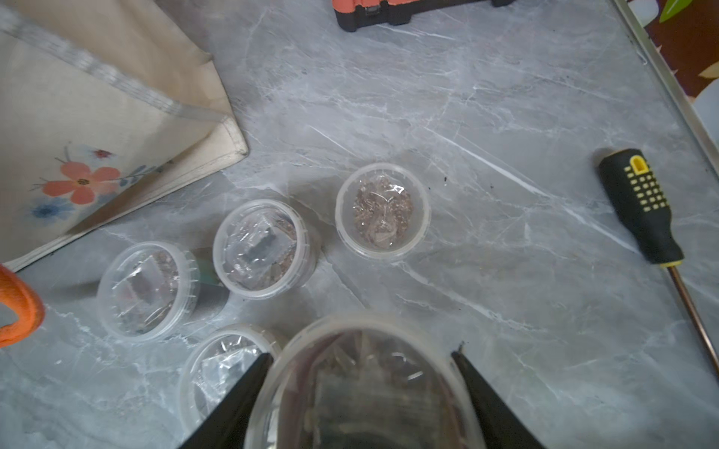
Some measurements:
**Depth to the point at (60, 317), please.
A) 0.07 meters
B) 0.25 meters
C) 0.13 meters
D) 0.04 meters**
B

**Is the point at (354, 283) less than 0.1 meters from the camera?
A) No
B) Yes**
A

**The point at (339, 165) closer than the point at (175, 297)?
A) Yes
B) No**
B

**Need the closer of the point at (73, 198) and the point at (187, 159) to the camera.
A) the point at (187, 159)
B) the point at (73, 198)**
B

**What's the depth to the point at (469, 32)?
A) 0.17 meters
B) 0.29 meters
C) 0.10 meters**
B

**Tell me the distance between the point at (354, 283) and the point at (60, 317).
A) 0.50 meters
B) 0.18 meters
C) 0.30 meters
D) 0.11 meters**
C

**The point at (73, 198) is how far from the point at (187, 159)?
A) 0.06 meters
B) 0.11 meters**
B

